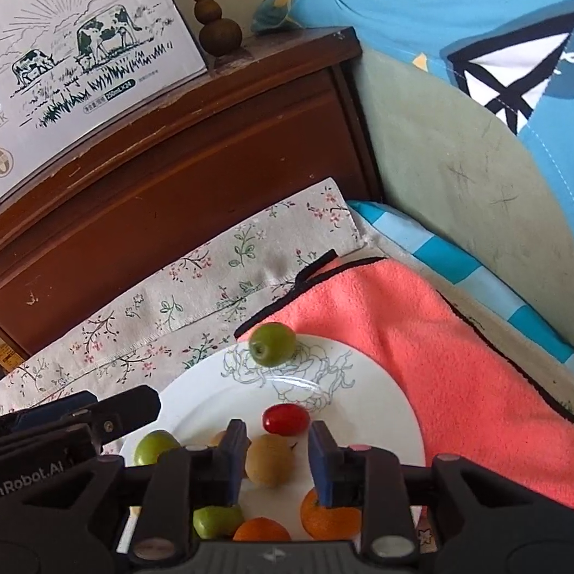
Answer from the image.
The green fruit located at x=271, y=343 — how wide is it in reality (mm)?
~30 millimetres
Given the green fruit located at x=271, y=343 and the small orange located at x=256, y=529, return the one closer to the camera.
the small orange
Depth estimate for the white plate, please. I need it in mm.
~233 millimetres
